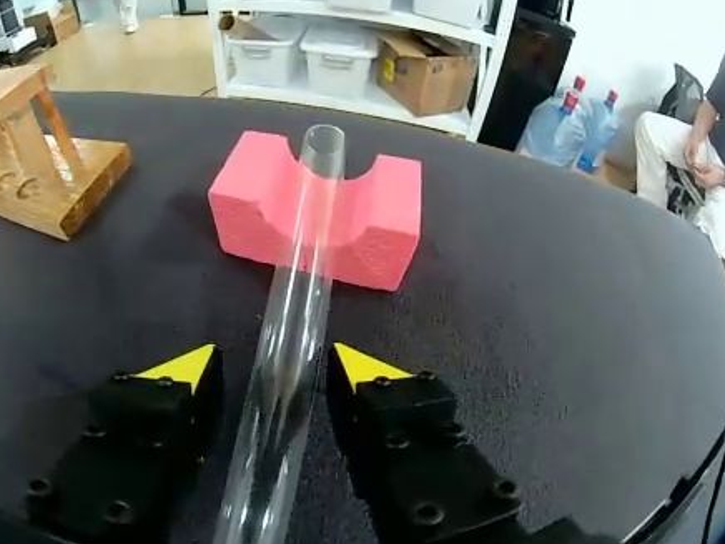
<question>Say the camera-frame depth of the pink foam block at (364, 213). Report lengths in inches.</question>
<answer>5 in</answer>
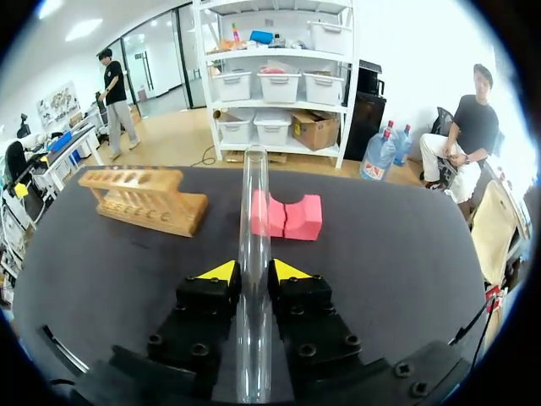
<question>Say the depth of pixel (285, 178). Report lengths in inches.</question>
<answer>12 in</answer>
